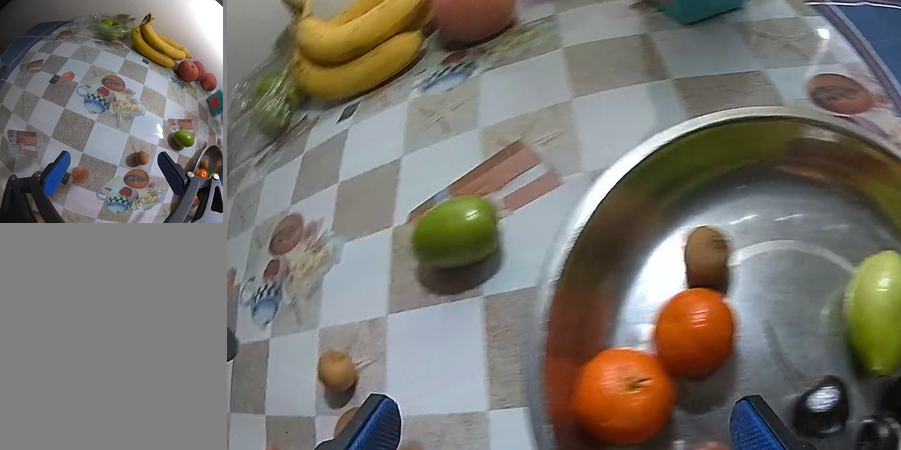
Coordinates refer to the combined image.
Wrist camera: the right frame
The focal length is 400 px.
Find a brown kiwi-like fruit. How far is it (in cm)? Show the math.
Pixel: (705, 254)
Opposite edges: (683, 259), (728, 259)
Apparent size = 728 - 683 = 45 px
Physical size ≈ 2.0 cm
Distance = focal length × physical size / apparent size = 400 × 2.0 / 45 = 17.8 cm
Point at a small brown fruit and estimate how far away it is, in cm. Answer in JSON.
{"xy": [336, 370], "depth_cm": 20.5}
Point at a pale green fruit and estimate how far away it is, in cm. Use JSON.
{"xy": [882, 310], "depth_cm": 12.5}
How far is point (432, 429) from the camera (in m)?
0.20
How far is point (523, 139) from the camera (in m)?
0.24
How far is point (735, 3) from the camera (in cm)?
23.4
